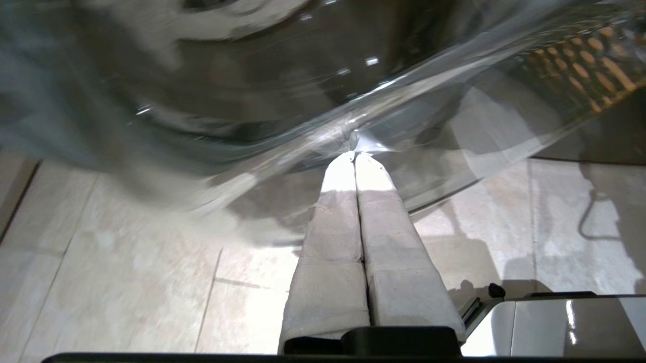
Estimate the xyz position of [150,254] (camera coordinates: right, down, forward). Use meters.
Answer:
(-0.376, 0.151, 0.719)

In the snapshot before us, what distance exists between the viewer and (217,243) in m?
0.726

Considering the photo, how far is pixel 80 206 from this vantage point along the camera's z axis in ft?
2.468

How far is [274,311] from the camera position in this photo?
694 millimetres

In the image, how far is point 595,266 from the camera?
70.5 centimetres

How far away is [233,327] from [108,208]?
0.397 meters

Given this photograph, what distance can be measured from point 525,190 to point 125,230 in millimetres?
921

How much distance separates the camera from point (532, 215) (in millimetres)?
744

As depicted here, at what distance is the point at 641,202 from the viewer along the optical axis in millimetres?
743

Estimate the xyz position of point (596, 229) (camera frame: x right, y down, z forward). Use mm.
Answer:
(616, 97, 727)

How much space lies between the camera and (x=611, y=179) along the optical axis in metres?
0.759

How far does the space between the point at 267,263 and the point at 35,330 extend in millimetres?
495

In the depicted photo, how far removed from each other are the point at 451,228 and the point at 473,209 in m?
0.070

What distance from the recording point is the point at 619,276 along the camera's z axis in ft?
2.293

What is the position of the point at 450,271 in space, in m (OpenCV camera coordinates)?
(0.280, 0.185, 0.709)

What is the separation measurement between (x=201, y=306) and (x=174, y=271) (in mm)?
96

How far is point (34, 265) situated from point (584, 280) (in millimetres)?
1196

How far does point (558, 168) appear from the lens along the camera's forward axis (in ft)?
2.555
